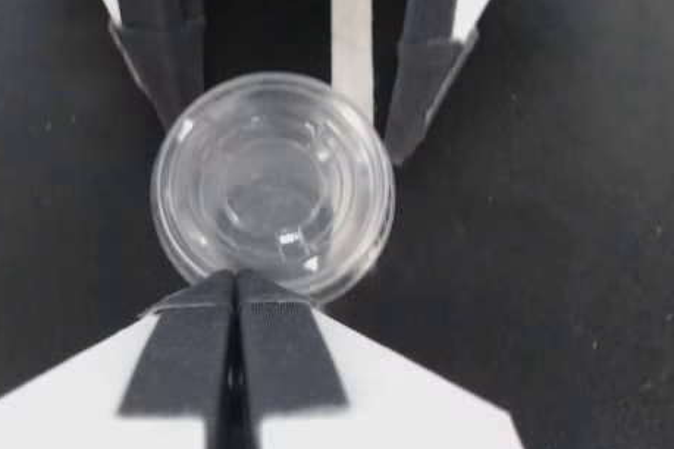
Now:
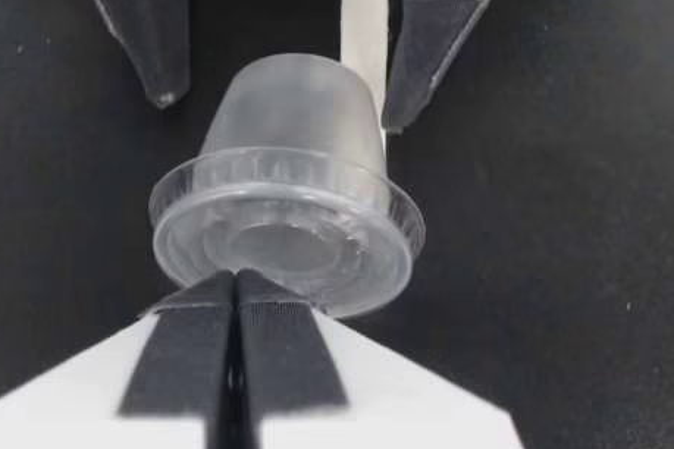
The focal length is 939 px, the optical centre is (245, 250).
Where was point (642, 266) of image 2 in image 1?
[606, 307]
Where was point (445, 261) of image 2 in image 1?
[429, 307]
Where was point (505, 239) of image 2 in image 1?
[483, 286]
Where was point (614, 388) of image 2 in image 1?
[584, 417]
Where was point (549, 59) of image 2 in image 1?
[518, 124]
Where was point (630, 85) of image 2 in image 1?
[590, 146]
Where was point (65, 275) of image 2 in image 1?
[90, 325]
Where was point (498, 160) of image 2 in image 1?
[474, 215]
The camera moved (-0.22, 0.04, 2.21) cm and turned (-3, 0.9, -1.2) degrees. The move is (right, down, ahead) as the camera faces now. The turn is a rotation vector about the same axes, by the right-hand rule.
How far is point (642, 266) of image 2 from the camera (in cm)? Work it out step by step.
Same point in image 1: (606, 307)
Lens distortion: small
Corrected for the turn = (606, 307) rotated by (3, -0.9, 1.2) degrees = (588, 265)
Parallax in x = 588 − 642 = -54 px
Pixels from centre = 588 − 245 = 343 px
Depth = (focal length × move right − pixels from centre × move ahead) / parallax = (939 × (-0.22) − 343 × 2.21) / (-54) = (-206.58 − 758.03) / (-54) = -964.61 / (-54) = 17.9 cm
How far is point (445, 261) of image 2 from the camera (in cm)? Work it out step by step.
Same point in image 1: (429, 307)
Lens distortion: small
Corrected for the turn = (429, 307) rotated by (3, -0.9, 1.2) degrees = (413, 261)
Parallax in x = 413 − 445 = -32 px
Pixels from centre = 413 − 245 = 168 px
Depth = (focal length × move right − pixels from centre × move ahead) / parallax = (939 × (-0.22) − 168 × 2.21) / (-32) = (-206.58 − 371.28) / (-32) = -577.86 / (-32) = 18.1 cm
